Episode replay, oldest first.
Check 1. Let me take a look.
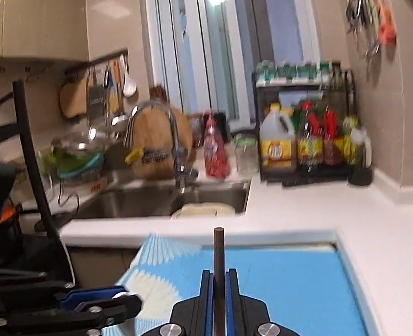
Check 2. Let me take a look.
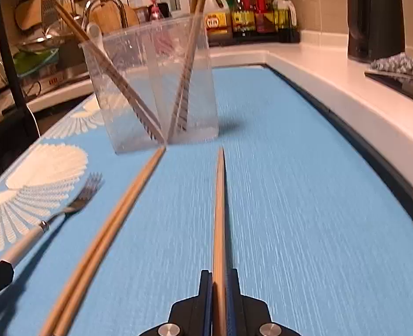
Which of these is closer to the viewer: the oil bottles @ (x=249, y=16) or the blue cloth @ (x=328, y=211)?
The blue cloth is closest.
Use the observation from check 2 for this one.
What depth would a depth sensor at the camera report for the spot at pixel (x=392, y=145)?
The camera is 20cm from the spot at pixel (x=392, y=145).
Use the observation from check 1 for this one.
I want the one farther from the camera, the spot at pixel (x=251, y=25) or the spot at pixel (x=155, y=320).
The spot at pixel (x=251, y=25) is further away.
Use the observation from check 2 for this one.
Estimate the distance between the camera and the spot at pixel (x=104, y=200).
Estimated at 25cm.
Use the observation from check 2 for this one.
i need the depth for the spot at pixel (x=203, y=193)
Depth: 24cm.
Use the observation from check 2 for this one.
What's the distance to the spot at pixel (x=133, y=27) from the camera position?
Approximately 27cm.
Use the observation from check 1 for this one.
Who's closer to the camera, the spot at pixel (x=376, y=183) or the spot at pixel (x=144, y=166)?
Looks like the spot at pixel (x=376, y=183).
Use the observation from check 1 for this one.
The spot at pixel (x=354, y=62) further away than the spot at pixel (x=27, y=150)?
Yes
